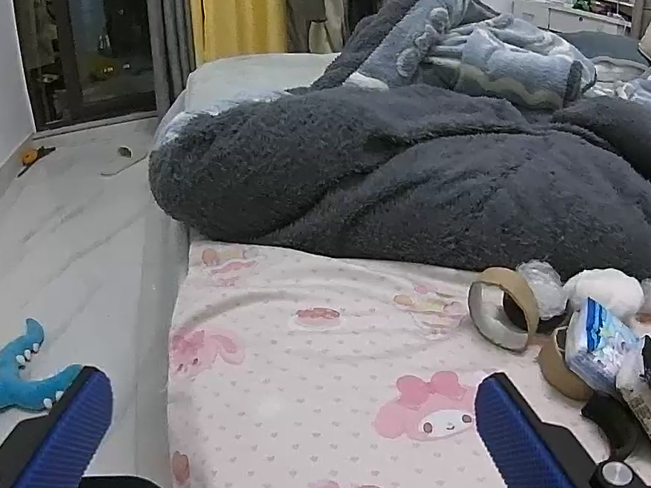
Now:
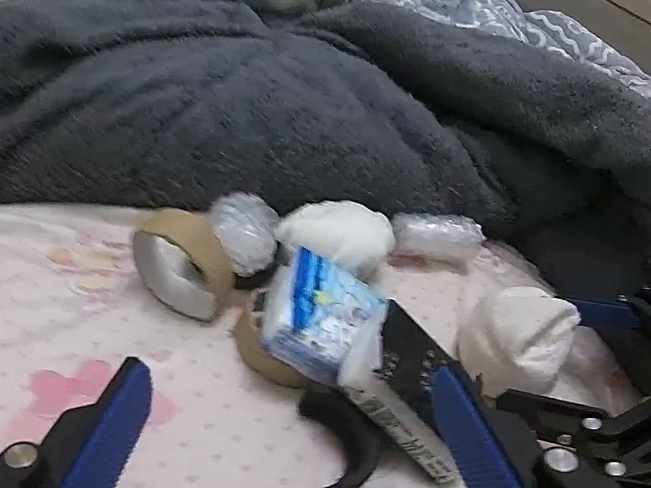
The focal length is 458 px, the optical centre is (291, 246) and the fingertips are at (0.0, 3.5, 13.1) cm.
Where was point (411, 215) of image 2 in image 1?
out of view
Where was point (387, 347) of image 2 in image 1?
[646, 364]
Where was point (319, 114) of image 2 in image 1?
[587, 200]
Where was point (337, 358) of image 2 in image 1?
[613, 373]
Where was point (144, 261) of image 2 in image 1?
[474, 306]
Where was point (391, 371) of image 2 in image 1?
[649, 378]
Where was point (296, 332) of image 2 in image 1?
[589, 353]
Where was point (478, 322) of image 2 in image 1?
out of view
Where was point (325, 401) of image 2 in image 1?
[601, 405]
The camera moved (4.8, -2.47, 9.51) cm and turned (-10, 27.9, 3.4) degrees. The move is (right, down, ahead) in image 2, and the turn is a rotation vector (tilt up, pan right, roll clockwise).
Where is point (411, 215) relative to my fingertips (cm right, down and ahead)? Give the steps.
Same point in image 1: out of view, so can't triangulate
Depth by eye ≈ 29.7 cm
Right of the camera ≈ 8.0 cm
Down from the camera ≈ -2.1 cm
From the fingertips = (right, down, depth) − fingertips = (8.0, -2.1, 29.7) − (0.0, 3.5, 13.1) = (8.0, -5.6, 16.6) cm
Between the fingers? no
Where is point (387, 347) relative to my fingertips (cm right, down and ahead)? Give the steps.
Same point in image 1: (646, 364)
Lens distortion: too large to triangulate
Depth by eye ≈ 17.9 cm
Right of the camera ≈ 3.9 cm
Down from the camera ≈ 4.1 cm
From the fingertips = (right, down, depth) − fingertips = (3.9, 4.1, 17.9) − (0.0, 3.5, 13.1) = (3.9, 0.6, 4.8) cm
Between the fingers? no
